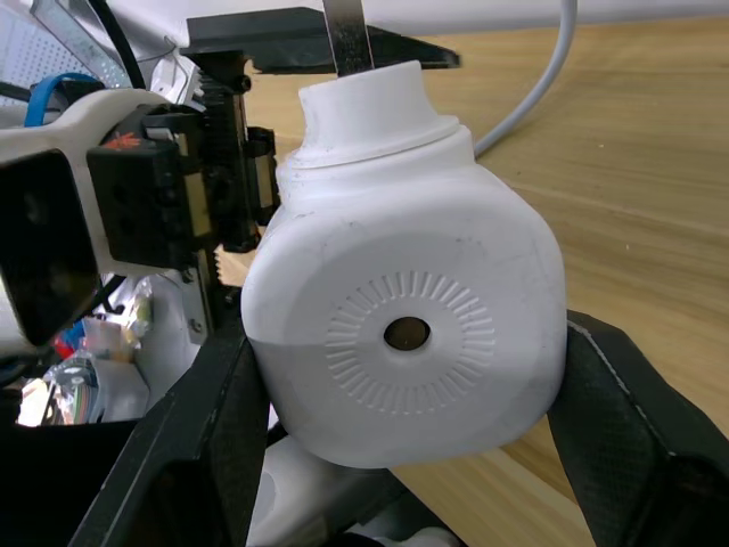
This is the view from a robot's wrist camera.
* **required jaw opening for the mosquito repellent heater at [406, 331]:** 2.1 inches
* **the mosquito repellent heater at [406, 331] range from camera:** 3.2 inches
